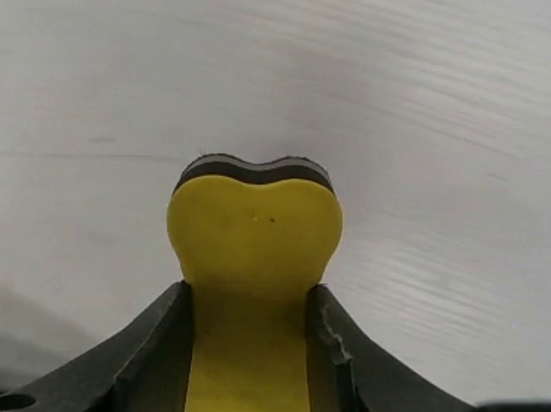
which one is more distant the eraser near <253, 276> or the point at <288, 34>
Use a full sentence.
Between the eraser near <253, 276> and the point at <288, 34>, the object deeper in the scene is the point at <288, 34>.
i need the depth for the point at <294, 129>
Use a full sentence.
The scene depth at the point at <294, 129> is 9.1 inches.
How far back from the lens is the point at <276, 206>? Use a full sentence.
The point at <276, 206> sits 5.2 inches from the camera.
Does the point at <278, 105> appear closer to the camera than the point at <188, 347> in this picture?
no
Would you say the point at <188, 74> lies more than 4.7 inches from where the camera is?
yes
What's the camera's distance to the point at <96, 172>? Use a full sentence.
From the viewpoint of this photo, the point at <96, 172> is 9.6 inches away.
